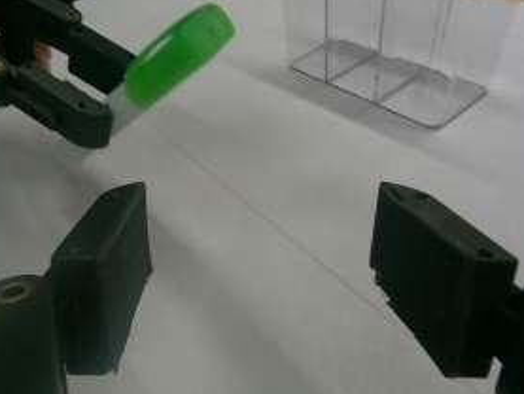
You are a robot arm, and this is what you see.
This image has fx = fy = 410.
To grasp the green cap located at 193,40, the gripper must open about 0.016 m.
In camera coordinates, the green cap located at 193,40 has a depth of 0.135 m.
At its longest, the green cap located at 193,40 measures roughly 0.044 m.
